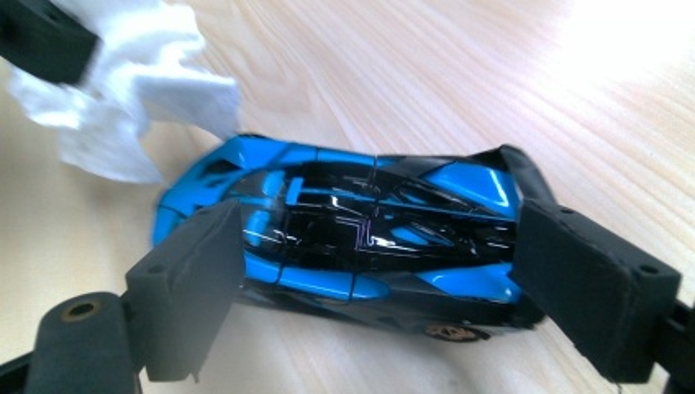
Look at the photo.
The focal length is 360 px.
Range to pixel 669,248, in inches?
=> 5.6
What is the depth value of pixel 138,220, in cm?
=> 16.3
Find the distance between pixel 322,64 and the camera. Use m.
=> 0.223
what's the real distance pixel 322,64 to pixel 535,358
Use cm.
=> 18.9
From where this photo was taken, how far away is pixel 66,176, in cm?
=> 18.0
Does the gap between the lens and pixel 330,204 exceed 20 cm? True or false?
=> false
